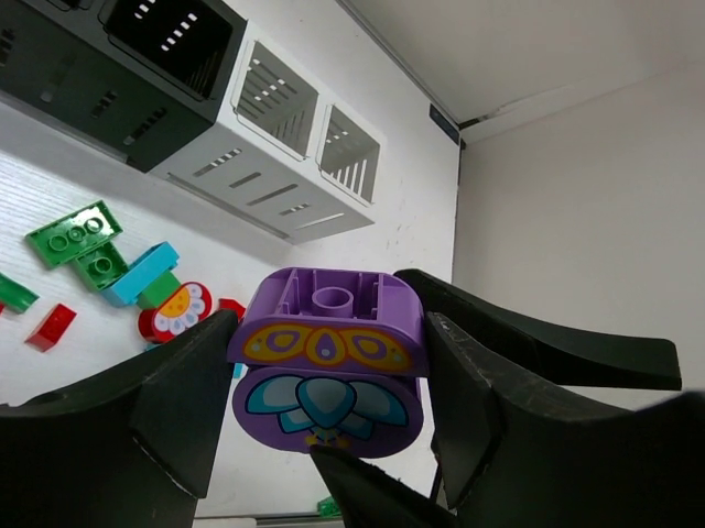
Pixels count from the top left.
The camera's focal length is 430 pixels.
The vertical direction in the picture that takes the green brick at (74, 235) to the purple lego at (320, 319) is down.
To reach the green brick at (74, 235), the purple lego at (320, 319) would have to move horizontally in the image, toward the left.
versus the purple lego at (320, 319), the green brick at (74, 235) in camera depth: farther
